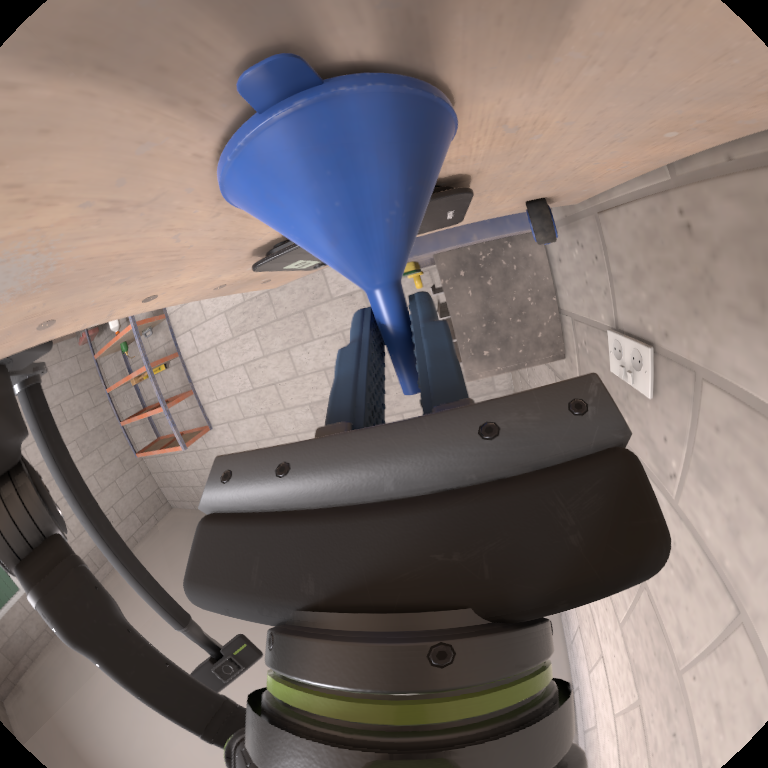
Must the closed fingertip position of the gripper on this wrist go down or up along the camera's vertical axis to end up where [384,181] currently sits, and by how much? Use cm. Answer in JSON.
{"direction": "up", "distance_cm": 3.8}

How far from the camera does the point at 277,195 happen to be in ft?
0.31

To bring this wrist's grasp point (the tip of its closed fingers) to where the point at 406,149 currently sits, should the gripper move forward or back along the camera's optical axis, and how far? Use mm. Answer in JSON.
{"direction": "back", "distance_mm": 63}

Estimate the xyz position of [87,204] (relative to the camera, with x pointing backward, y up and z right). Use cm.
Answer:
(-6.5, 7.0, -11.6)

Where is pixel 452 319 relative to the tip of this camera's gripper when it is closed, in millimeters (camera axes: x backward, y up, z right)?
(-638, 137, 175)

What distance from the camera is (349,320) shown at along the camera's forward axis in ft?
6.63

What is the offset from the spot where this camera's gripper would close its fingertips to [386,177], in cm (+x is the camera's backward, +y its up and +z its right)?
(5.8, 4.0, -0.5)

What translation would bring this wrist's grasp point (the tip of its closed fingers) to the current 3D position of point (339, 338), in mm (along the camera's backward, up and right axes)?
(-1925, 277, -310)

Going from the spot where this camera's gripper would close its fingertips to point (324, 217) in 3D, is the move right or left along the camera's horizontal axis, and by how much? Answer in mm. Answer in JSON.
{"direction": "left", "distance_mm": 28}

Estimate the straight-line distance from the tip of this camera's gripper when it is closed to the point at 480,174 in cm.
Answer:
17.7

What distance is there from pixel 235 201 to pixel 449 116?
0.10 meters

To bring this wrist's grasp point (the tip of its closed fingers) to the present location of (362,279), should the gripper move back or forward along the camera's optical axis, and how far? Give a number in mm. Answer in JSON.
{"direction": "back", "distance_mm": 24}

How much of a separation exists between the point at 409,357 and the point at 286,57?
0.13 meters

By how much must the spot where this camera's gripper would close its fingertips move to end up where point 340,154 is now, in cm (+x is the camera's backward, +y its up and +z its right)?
(6.9, 4.2, -2.0)

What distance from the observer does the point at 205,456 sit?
2762 mm

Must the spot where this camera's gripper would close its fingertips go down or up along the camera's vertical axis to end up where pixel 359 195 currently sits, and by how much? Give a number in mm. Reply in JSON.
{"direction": "up", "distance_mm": 33}

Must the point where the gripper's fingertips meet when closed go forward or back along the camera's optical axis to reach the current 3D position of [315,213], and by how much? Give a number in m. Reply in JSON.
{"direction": "back", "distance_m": 0.051}

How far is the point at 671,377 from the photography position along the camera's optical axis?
0.30 meters

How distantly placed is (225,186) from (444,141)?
93mm

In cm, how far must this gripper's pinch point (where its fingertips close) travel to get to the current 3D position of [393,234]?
4.7
